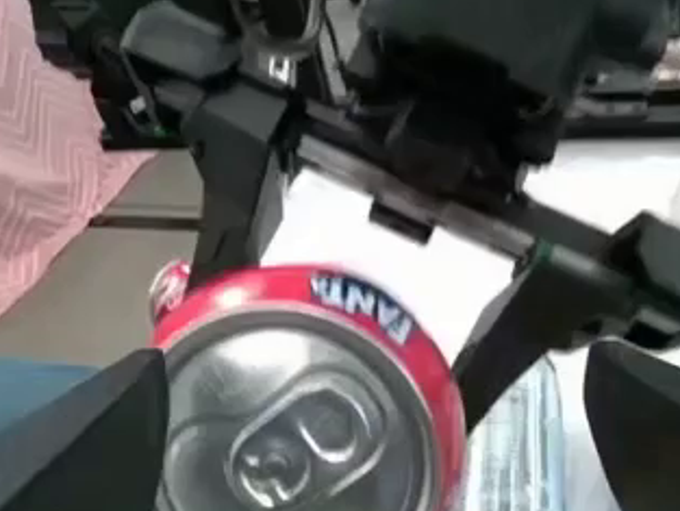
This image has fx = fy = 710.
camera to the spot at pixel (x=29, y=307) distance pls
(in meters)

2.198

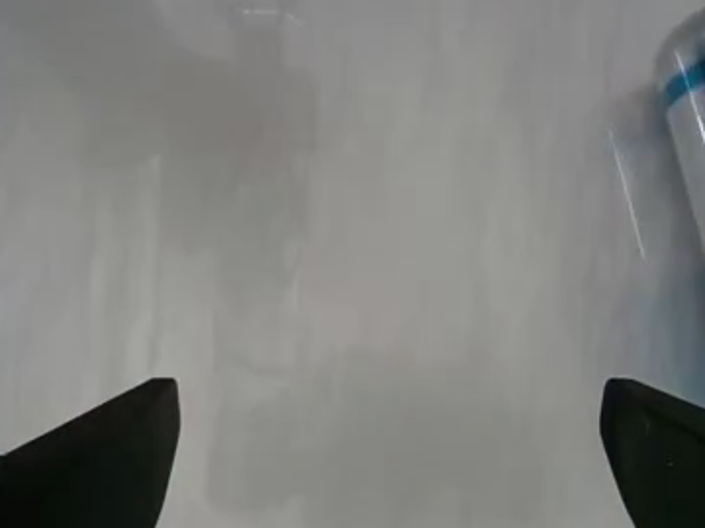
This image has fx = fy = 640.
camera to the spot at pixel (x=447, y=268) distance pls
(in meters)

0.204

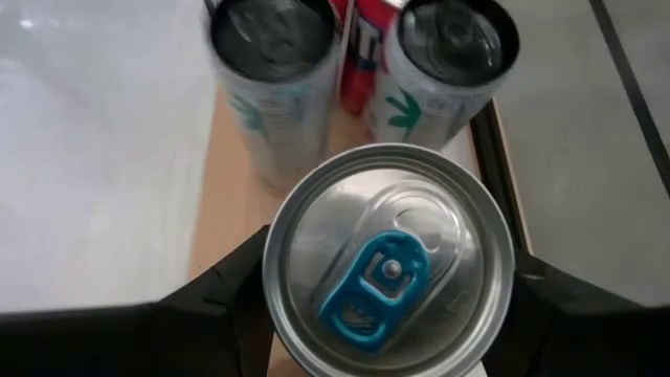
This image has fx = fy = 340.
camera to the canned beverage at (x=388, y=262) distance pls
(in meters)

0.073

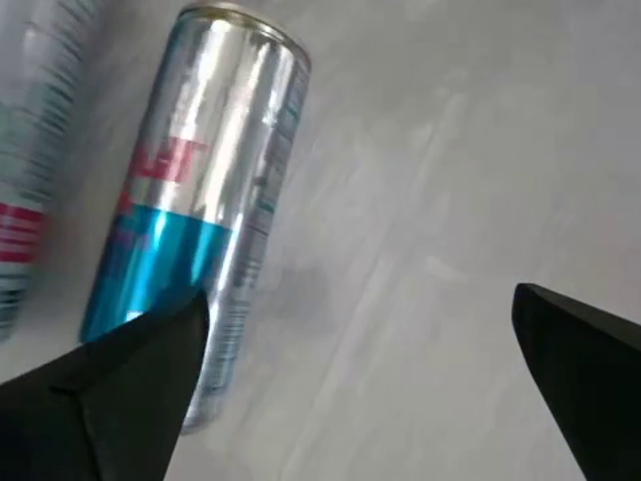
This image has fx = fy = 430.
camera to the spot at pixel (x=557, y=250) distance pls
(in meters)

0.231

